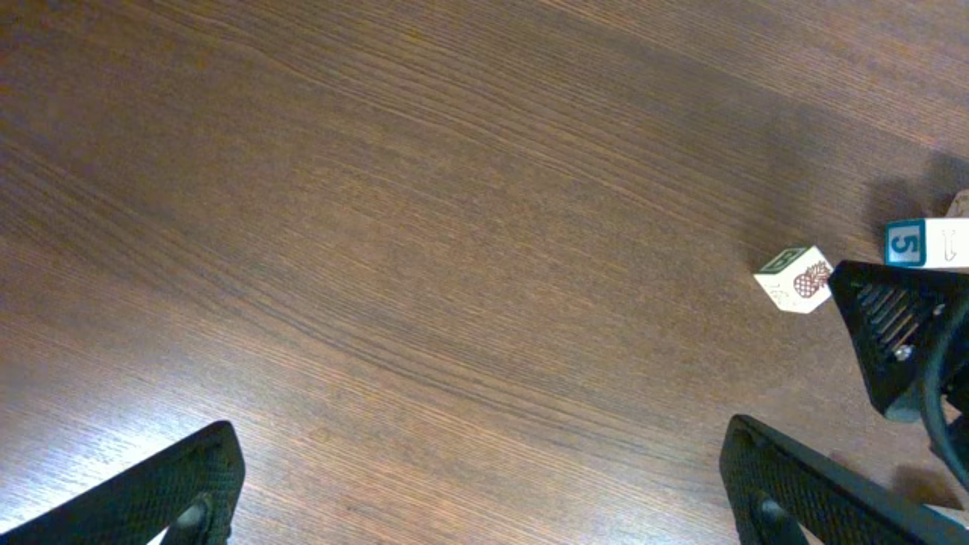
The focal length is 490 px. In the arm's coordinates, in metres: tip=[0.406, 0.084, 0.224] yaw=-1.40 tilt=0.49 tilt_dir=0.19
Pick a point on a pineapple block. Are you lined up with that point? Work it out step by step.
Pineapple block: at (792, 277)
Spot straight below the gripper: (487, 336)
Error right in the picture ≈ 0.186 m
Error up in the picture ≈ 0.041 m
Picture right, in the arm's axes = (cos(yaw), sin(yaw)) = (cos(-1.40), sin(-1.40)) = (0.170, -0.985)
Picture up, in the arm's axes = (-sin(yaw), cos(yaw)) = (0.985, 0.170)
Move = error right × picture right + error up × picture up = 0.186 × (0.170, -0.985) + 0.041 × (0.985, 0.170) = (0.072, -0.176) m
New position = tip + move = (0.406, 0.084) + (0.072, -0.176) = (0.478, -0.092) m
Length of the move = √(0.072² + (-0.176)²) = 0.190 m
Lined up (within 0.02 m)? 0.190 ≥ 0.02, so no
